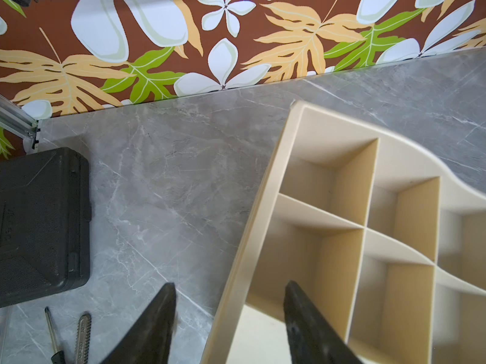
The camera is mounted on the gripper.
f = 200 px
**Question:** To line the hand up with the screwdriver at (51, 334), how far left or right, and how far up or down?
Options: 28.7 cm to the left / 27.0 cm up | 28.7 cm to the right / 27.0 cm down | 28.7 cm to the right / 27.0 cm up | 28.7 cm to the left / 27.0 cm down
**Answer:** 28.7 cm to the left / 27.0 cm down

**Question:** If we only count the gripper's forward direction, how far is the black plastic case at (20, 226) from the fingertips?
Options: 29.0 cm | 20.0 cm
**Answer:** 20.0 cm

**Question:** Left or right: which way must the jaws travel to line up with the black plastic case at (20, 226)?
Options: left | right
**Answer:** left

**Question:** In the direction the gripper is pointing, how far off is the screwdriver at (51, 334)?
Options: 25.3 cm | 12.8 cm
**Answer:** 12.8 cm

